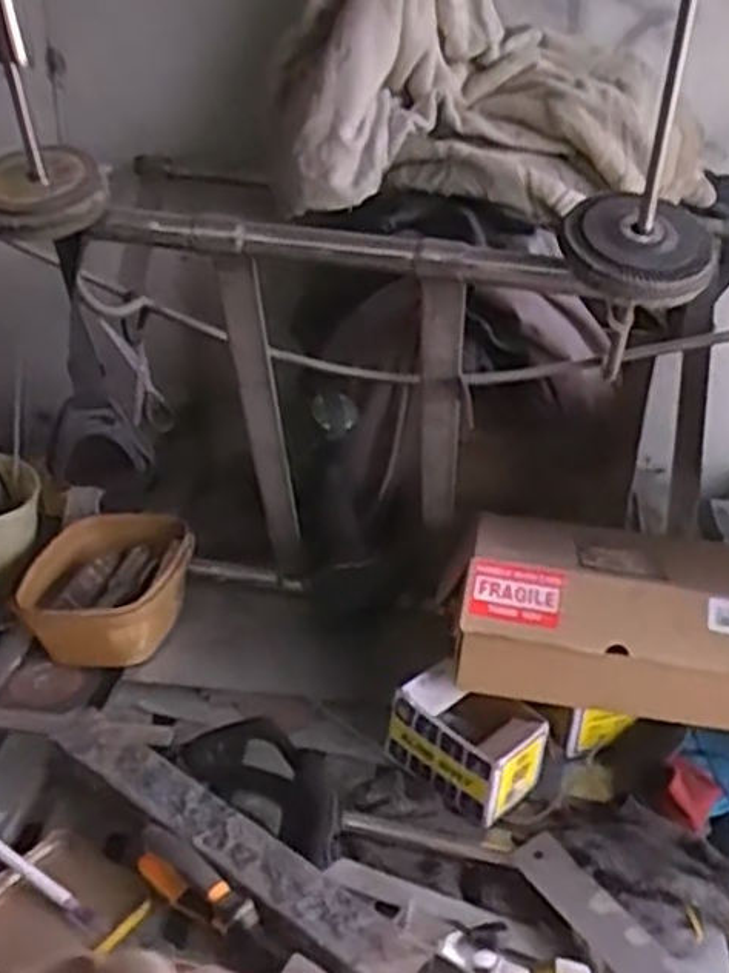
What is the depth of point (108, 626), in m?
1.086
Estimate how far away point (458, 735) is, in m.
0.936
